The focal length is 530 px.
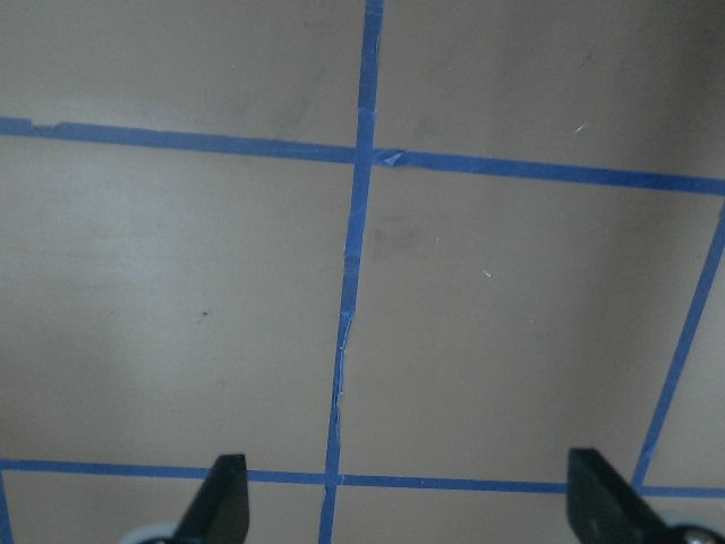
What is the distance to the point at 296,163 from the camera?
1.019 ft

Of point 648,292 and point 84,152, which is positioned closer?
point 84,152

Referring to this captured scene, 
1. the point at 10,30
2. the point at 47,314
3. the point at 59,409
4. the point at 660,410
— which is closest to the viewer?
the point at 10,30

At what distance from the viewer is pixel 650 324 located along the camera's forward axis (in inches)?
14.16

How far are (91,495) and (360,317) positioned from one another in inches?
9.59

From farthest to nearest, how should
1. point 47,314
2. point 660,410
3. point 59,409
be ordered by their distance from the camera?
point 660,410 → point 59,409 → point 47,314

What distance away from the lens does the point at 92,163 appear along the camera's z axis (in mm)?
305

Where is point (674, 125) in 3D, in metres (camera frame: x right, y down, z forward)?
(0.185, -0.089, 0.313)

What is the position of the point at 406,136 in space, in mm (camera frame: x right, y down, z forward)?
(25, -80, 308)

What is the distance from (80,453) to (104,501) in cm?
4.5

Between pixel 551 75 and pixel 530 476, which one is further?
pixel 530 476

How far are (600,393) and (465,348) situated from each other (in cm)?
10.9

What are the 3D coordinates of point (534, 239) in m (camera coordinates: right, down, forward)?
(0.108, -0.022, 0.334)

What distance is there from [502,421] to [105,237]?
0.294 meters

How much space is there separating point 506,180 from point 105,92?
0.775 feet

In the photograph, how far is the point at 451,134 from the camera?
0.309 meters

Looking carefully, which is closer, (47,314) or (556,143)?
(556,143)

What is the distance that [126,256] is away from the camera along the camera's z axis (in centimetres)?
32.5

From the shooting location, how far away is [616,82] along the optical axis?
30.3 cm

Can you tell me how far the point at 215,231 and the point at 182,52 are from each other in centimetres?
10.2

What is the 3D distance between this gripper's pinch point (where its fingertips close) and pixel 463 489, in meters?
0.270

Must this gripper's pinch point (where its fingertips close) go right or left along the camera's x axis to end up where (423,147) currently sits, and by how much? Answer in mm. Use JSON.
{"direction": "right", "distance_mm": 23}

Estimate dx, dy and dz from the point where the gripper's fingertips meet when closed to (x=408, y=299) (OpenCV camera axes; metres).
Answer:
(0.017, -0.041, 0.184)

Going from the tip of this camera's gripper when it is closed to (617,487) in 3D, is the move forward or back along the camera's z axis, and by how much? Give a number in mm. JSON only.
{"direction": "back", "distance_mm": 39}

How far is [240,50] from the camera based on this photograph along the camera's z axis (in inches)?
11.33

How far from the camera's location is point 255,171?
0.311 meters

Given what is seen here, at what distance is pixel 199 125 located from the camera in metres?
0.300
